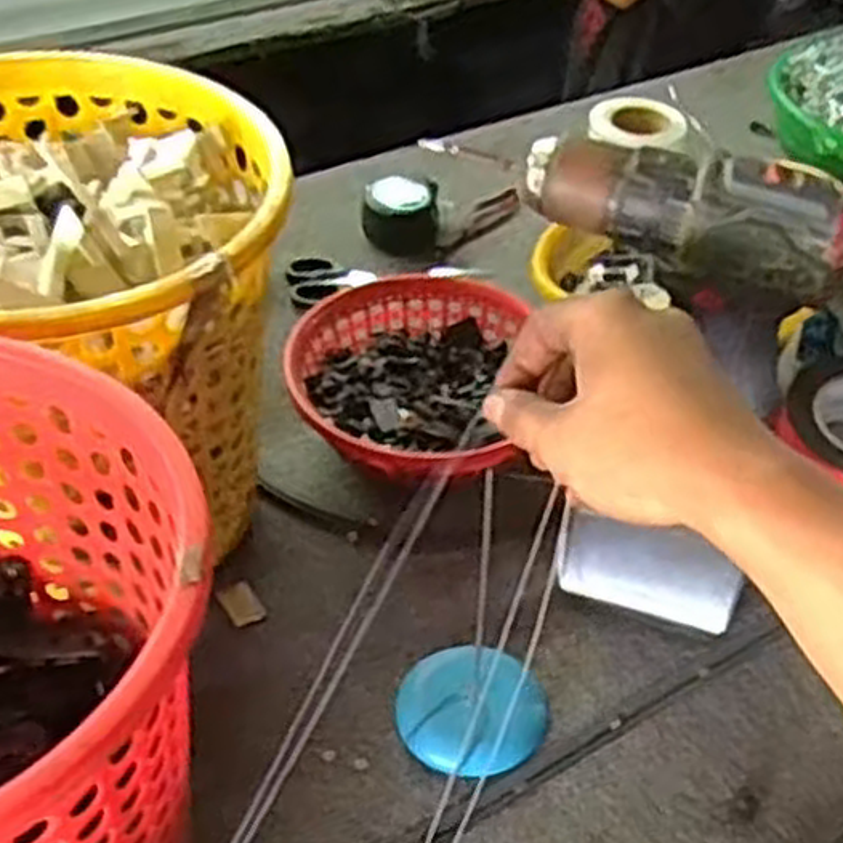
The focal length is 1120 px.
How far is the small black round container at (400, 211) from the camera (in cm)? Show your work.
Opposite edges: (400, 174), (400, 257)
True size ~ 7.2 cm
Apparent size = 257 - 174 = 83 px
Distance = focal length * true size / apparent size = 1120 * 7.2 / 83 = 97.2 cm
